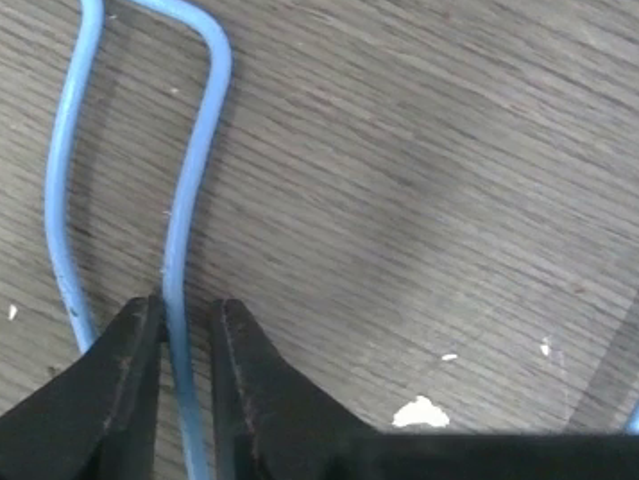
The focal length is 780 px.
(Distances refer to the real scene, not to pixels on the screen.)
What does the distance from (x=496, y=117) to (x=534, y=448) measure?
0.12 m

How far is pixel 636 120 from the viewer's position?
0.509ft

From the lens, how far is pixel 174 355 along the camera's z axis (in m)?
0.15

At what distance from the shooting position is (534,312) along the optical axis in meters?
0.16

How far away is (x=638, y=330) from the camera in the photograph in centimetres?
16.1

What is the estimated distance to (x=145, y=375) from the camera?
0.11 m

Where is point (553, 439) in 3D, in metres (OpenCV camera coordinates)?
(0.010, 0.009, 0.038)

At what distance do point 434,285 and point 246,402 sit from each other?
0.230 feet

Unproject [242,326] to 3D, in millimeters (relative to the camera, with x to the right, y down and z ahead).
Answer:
(-13, 14, 123)

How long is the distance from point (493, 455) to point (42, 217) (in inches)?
4.90

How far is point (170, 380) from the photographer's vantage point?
15.1 cm

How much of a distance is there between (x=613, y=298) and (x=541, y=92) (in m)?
0.04

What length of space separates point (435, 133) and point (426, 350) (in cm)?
4.2

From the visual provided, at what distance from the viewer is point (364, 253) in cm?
15.2

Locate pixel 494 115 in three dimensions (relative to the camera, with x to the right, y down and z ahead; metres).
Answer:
(0.032, -0.023, 0.152)

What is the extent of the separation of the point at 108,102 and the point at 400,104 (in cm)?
5.5

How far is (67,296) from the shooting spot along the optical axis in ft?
0.47

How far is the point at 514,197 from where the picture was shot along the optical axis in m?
0.15
